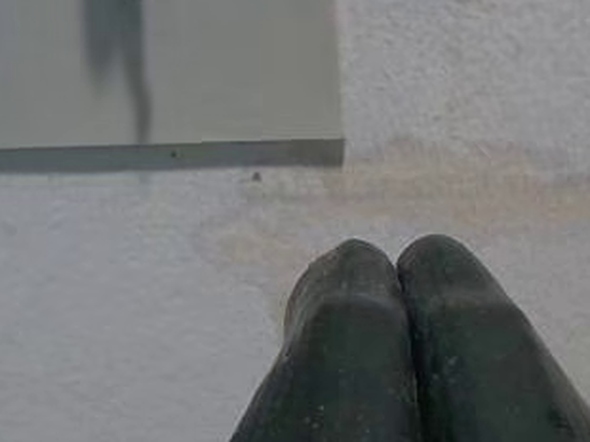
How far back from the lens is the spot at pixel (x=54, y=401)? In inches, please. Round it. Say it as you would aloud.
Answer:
Fourteen inches.
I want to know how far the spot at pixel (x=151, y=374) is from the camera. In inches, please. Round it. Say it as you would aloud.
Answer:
Fourteen inches.
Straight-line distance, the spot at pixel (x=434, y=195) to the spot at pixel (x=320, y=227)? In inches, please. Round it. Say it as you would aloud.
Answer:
Two inches.
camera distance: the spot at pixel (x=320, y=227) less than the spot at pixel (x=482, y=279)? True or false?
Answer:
False.
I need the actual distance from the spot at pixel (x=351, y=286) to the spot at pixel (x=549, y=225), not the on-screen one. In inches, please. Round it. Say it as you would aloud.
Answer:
Nine inches.
